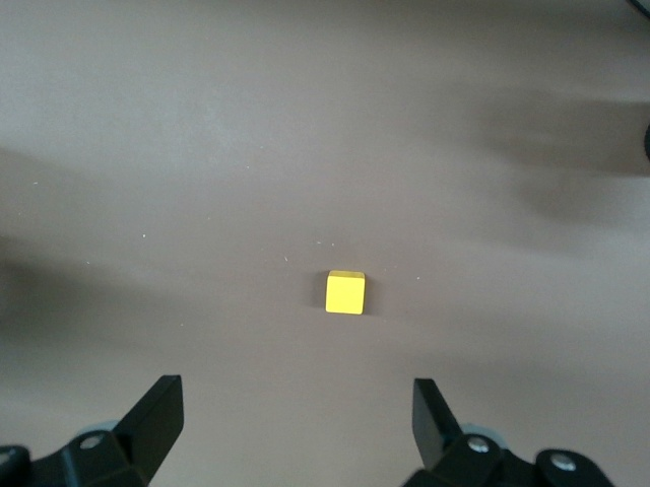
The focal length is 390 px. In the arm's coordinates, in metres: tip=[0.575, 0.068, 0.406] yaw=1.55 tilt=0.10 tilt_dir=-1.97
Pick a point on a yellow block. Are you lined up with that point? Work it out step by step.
Yellow block: pixel (346, 284)
Where the gripper would land: (344, 264)
Error right in the picture ≈ 0.005 m
Error up in the picture ≈ -0.020 m
Picture right, in the arm's axes = (cos(yaw), sin(yaw)) = (cos(1.55), sin(1.55)) = (0.021, 1.000)
Picture up, in the arm's axes = (-sin(yaw), cos(yaw)) = (-1.000, 0.021)
Move = error right × picture right + error up × picture up = 0.005 × (0.021, 1.000) + (-0.020) × (-1.000, 0.021) = (0.020, 0.005) m
New position = tip + move = (0.575, 0.068) + (0.020, 0.005) = (0.595, 0.073) m
Distance to move = √(0.020² + 0.005²) = 0.021 m
Lined up (within 0.02 m)? 0.021 ≥ 0.02, so no
